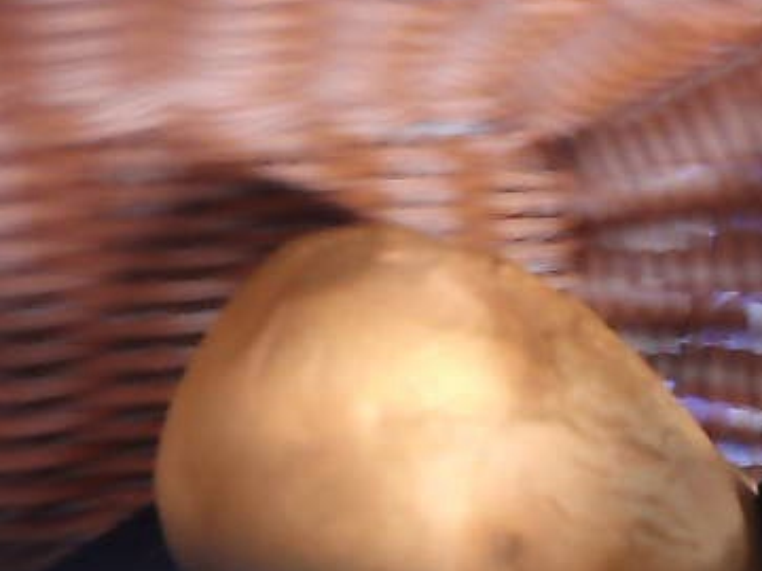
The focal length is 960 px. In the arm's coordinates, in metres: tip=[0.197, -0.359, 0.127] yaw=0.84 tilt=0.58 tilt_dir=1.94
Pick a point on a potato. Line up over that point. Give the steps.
Potato: at (445, 508)
Going straight down, the gripper lands at: (487, 504)
Gap right in the image ~ -0.013 m
Gap up in the image ~ 0.001 m
Image right, in the arm's axes = (cos(yaw), sin(yaw)) = (cos(0.84), sin(0.84)) = (0.667, 0.745)
Image up, in the arm's axes = (-sin(yaw), cos(yaw)) = (-0.745, 0.667)
Move = gap right * image right + gap up * image up = -0.013 * (0.667, 0.745) + 0.001 * (-0.745, 0.667) = (-0.009, -0.009) m
New position = tip + move = (0.197, -0.359) + (-0.009, -0.009) = (0.188, -0.368) m
Distance to move = sqrt((-0.009)**2 + (-0.009)**2) = 0.013 m
Lined up before moving (within 0.02 m)? 0.013 < 0.02, so yes
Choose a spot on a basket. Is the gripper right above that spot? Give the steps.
Basket: at (591, 53)
Going straight down, the gripper lands at: (487, 504)
Gap right in the image ~ 0.031 m
Gap up in the image ~ 0.083 m
Image right, in the arm's axes = (cos(yaw), sin(yaw)) = (cos(0.84), sin(0.84)) = (0.667, 0.745)
Image up, in the arm's axes = (-sin(yaw), cos(yaw)) = (-0.745, 0.667)
Move = gap right * image right + gap up * image up = 0.031 * (0.667, 0.745) + 0.083 * (-0.745, 0.667) = (-0.041, 0.078) m
New position = tip + move = (0.197, -0.359) + (-0.041, 0.078) = (0.156, -0.281) m
Distance to move = sqrt((-0.041)**2 + 0.078**2) = 0.088 m
Lined up (within 0.02 m)? 0.088 >= 0.02, so no
